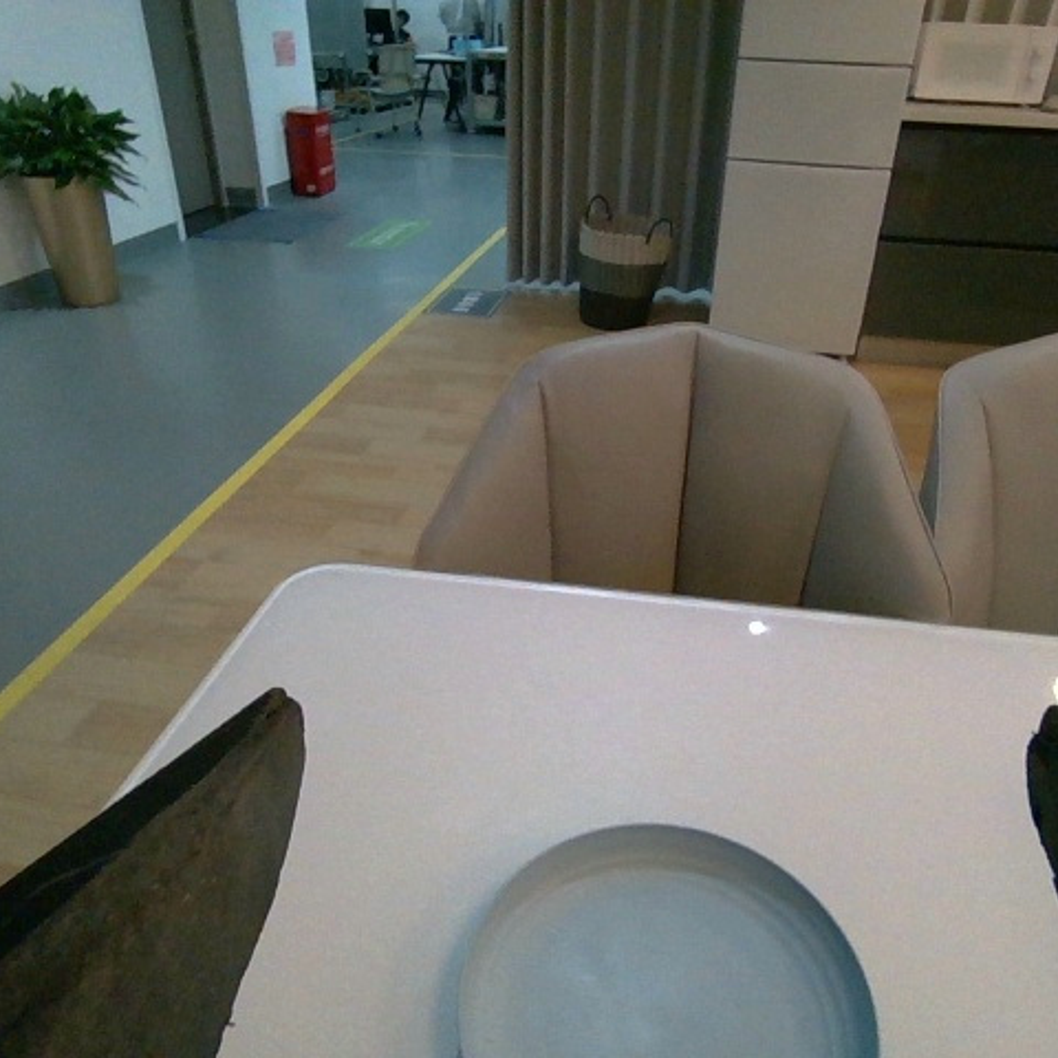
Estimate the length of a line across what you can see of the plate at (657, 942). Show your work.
Actual size ≈ 19.5 cm
Opposite edges: (474, 941), (845, 941)
Apparent size = 845 − 474 = 371 px
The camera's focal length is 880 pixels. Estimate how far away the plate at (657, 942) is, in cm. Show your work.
Distance from the camera = focal length × actual size ÷ apparent size = 880 × 19.5 ÷ 371 = 46.3 cm
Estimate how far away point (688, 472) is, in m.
0.842
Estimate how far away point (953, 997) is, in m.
0.440
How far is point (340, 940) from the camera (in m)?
0.473
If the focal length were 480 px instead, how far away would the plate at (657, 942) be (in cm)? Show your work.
Distance from the camera = focal length × actual size ÷ apparent size = 480 × 19.5 ÷ 371 = 25.2 cm
